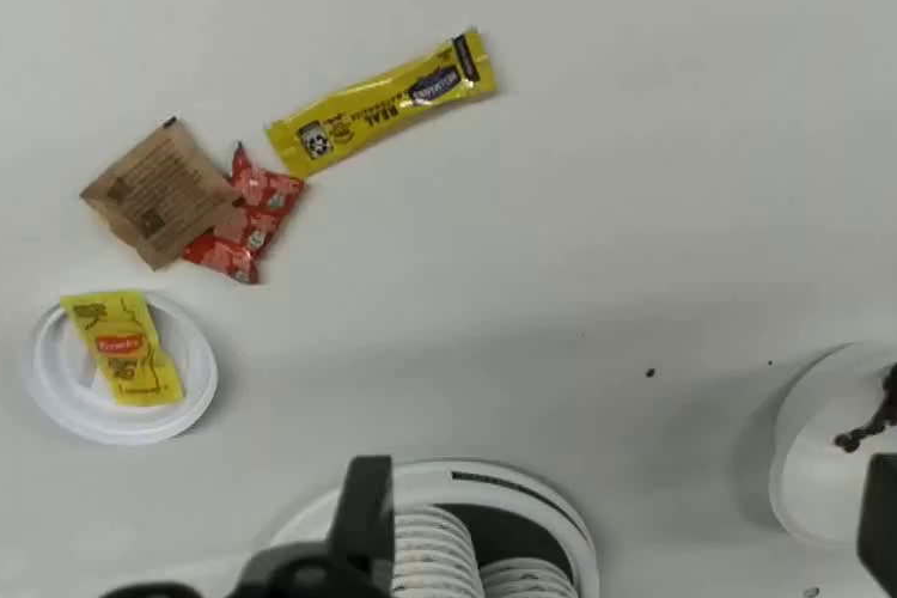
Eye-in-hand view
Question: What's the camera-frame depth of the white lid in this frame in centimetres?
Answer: 45.9 cm

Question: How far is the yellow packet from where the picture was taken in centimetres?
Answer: 40.4 cm

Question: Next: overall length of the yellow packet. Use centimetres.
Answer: 11.0 cm

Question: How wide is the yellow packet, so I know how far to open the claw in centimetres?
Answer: 2.7 cm

